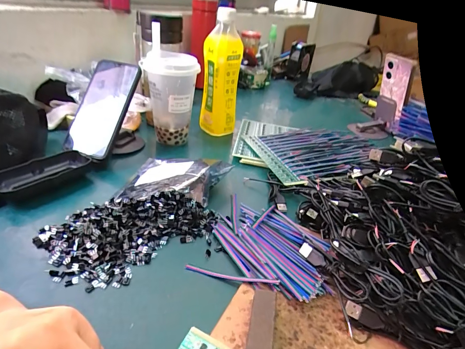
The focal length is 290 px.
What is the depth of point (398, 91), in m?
0.632
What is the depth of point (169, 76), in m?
0.449
